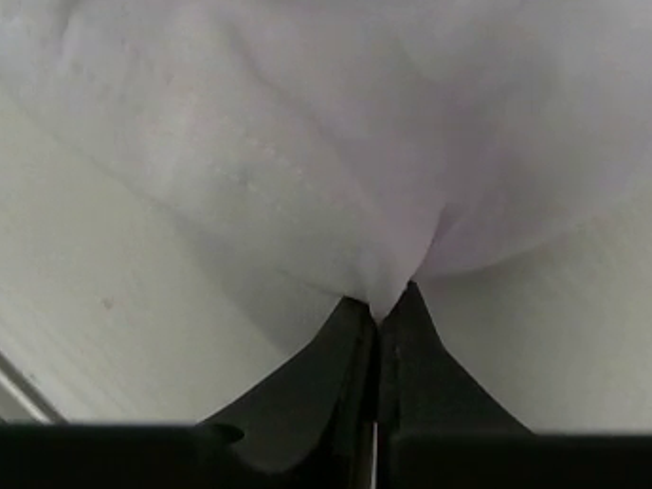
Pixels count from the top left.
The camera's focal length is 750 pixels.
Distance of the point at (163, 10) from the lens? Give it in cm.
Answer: approximately 14.7cm
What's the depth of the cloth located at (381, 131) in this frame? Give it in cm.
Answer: approximately 14.4cm
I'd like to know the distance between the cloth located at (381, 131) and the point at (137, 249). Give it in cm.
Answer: approximately 6.6cm
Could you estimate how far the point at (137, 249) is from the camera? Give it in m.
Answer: approximately 0.175m
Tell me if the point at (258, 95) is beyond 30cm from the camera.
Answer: no
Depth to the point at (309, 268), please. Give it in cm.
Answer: approximately 15.1cm
